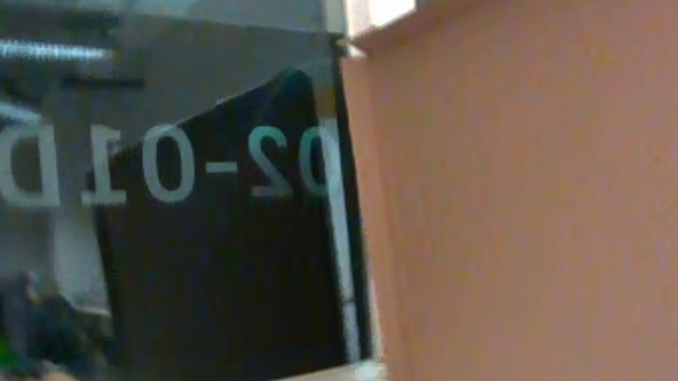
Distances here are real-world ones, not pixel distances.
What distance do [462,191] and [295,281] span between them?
0.223 m

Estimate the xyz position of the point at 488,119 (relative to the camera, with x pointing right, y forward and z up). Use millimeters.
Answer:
(148, 698, 70)

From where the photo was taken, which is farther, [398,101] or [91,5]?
[398,101]

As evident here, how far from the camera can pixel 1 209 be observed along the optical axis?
601mm

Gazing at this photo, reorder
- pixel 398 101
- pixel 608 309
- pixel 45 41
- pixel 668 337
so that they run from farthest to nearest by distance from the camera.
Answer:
pixel 398 101
pixel 45 41
pixel 608 309
pixel 668 337

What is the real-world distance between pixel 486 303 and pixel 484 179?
0.130 m

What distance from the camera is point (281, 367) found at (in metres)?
0.762

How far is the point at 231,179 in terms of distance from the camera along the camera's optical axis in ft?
2.507

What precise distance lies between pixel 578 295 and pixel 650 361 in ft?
0.266

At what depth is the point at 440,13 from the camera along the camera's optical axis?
731 millimetres

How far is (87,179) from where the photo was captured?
2.164ft

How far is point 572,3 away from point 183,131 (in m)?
0.408

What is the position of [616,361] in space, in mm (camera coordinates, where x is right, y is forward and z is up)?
(238, 593, -150)

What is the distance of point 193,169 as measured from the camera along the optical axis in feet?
2.414

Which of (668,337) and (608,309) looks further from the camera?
(608,309)

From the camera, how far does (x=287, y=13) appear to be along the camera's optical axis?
851 millimetres

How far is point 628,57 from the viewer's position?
58.6 centimetres

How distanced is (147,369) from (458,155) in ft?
1.330

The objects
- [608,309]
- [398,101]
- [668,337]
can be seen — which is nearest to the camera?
[668,337]

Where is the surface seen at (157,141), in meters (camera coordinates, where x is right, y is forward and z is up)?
(-0.204, 0.715, 0.055)

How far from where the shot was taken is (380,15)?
0.871 m

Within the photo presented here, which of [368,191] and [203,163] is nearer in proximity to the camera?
[203,163]

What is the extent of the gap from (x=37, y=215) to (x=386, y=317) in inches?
17.03
